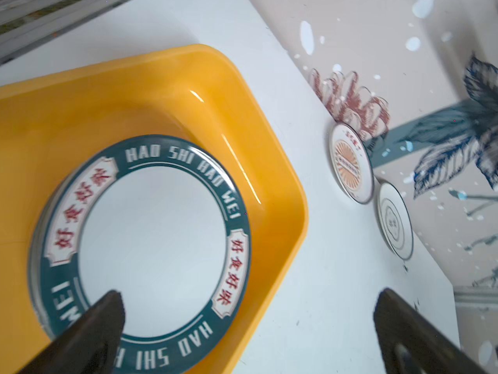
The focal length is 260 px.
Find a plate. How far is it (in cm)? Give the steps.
Position in the image: (142, 229)
Opposite edges: (56, 190), (231, 322)
Span in pixels = √((231 - 56)² + (322 - 190)²) = 219 px
Actual span ≈ 17.5 cm
Distance = focal length × actual span / span in pixels = 260 × 17.5 / 219 = 20.8 cm
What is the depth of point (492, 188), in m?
0.620
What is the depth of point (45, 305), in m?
0.162
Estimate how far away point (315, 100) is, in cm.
59.2
